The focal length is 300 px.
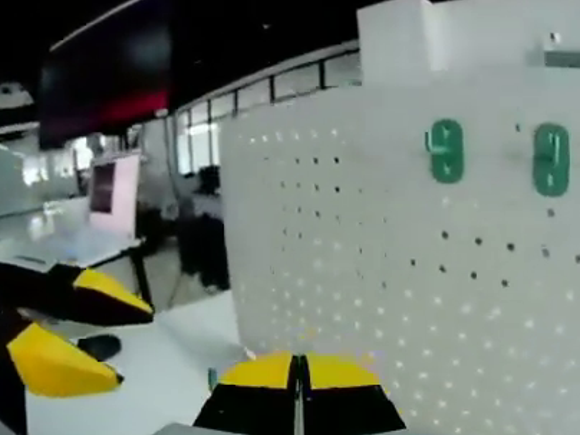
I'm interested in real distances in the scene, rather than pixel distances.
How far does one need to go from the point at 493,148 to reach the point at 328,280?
19.8 cm

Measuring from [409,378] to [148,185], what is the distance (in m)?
4.56

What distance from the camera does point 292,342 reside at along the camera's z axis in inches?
14.29

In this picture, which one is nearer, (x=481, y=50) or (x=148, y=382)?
(x=148, y=382)

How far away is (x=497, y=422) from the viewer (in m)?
0.17

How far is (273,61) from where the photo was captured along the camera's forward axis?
399.4 cm

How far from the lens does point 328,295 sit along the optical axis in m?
0.30

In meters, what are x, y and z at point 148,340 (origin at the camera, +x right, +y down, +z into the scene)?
(-0.264, 0.230, 0.490)

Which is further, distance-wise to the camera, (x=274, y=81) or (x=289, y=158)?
(x=274, y=81)

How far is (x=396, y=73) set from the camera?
2360 millimetres

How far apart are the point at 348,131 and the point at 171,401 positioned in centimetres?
40.6

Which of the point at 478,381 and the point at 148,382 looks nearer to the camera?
the point at 478,381

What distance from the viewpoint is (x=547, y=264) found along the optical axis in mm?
141

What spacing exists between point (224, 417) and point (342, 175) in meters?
0.23

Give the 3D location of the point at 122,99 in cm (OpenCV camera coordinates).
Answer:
(-40.2, -27.9, 60.9)

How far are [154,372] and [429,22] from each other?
2953 mm

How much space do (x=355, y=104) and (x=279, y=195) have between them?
0.14m

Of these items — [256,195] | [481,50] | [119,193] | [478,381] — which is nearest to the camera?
[478,381]

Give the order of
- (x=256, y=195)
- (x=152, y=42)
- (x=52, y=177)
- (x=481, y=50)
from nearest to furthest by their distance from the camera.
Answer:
(x=256, y=195)
(x=152, y=42)
(x=481, y=50)
(x=52, y=177)

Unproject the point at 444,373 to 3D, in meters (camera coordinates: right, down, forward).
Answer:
(0.129, 0.133, 0.208)

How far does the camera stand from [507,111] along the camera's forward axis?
14.7cm

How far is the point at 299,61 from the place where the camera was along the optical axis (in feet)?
13.01

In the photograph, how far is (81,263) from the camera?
0.59m
